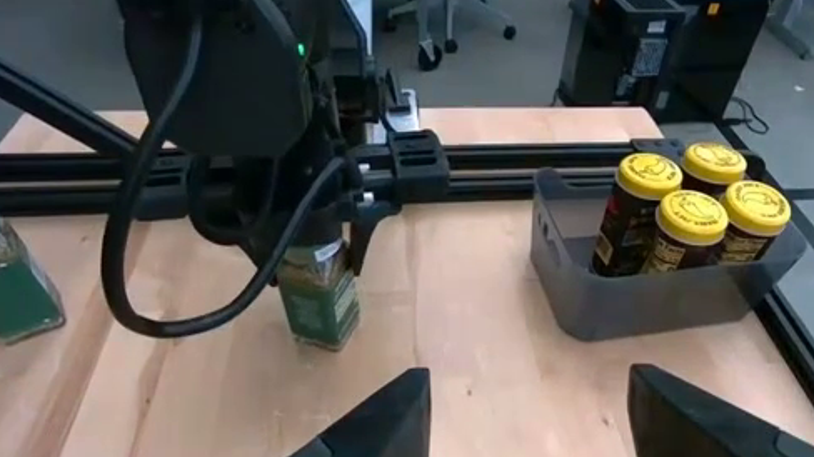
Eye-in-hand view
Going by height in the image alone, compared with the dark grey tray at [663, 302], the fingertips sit lower.
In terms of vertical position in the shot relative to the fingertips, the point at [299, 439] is further down.
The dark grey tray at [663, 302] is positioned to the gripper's right.
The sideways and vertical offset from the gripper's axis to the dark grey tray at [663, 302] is 13 centimetres right and 10 centimetres down.
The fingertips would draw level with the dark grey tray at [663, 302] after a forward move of 29 centimetres.
